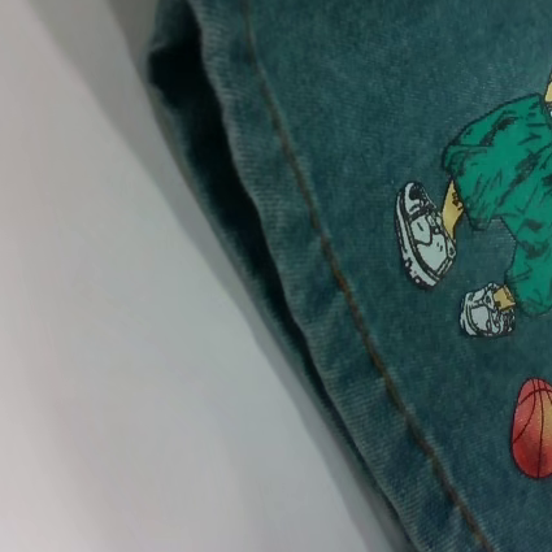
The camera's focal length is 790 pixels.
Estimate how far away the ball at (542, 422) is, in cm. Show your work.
Physical size ≈ 2.5 cm
Opposite edges: (542, 379), (542, 477)
Size in the image = 477 − 379 = 98 px
Distance = focal length × physical size ÷ size in the image = 790 × 2.5 ÷ 98 = 20.2 cm
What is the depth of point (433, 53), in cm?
19.3
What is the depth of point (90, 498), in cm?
12.6
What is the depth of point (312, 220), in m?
0.161
